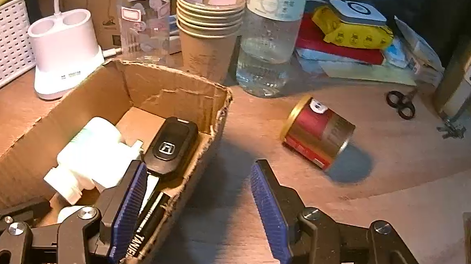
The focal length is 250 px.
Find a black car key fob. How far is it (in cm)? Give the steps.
Location: (173, 142)
Edges: (155, 137), (187, 157)
Span in pixels = sqrt((187 - 155)**2 + (157 - 137)**2) = 38 px
True span ~ 3.5 cm
Distance = focal length * true span / span in pixels = 250 * 3.5 / 38 = 23.0 cm
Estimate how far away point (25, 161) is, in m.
0.17
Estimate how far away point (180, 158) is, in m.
0.21
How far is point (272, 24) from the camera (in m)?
0.23
